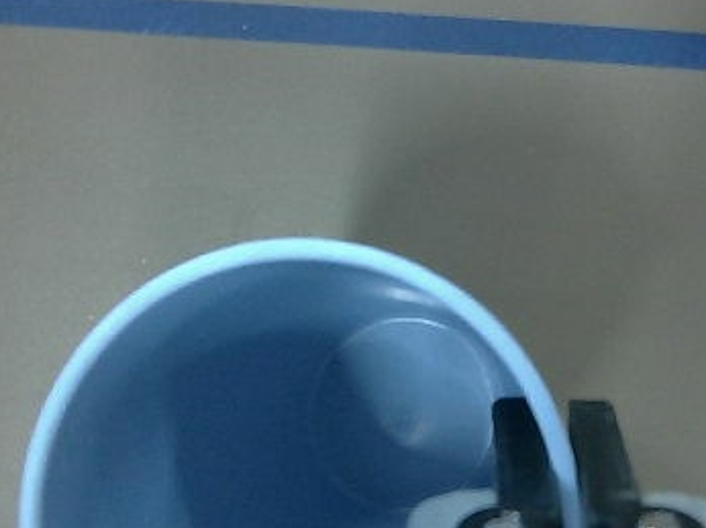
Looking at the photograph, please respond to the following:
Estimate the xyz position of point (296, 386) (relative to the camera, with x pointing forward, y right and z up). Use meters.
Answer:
(0.238, -0.013, -0.030)

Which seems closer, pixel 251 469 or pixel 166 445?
pixel 166 445

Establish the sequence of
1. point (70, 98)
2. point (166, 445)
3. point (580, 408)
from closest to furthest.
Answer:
point (580, 408), point (166, 445), point (70, 98)

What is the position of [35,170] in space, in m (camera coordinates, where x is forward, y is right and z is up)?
(0.268, -0.084, 0.025)

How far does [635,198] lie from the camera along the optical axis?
0.245 meters

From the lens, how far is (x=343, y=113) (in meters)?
0.254

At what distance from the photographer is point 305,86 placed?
0.255m

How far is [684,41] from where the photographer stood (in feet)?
0.785

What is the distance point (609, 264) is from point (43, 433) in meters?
0.146

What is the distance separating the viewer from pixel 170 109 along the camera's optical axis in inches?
10.28

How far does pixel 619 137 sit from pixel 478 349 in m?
0.068

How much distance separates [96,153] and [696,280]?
0.163 m

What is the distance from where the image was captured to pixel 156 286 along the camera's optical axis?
163 mm

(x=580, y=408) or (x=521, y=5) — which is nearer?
(x=580, y=408)

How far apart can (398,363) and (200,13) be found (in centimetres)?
10.6

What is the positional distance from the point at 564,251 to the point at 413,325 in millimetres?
45

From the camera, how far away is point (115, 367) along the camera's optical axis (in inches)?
6.80

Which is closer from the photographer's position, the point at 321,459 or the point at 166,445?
the point at 166,445

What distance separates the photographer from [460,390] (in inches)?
9.55

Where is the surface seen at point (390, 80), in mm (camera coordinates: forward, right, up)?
(252, 10, 48)

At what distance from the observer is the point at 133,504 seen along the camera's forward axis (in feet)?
0.603

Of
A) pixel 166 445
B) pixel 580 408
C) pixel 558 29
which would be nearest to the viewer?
pixel 580 408

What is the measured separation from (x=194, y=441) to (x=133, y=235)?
0.270 feet
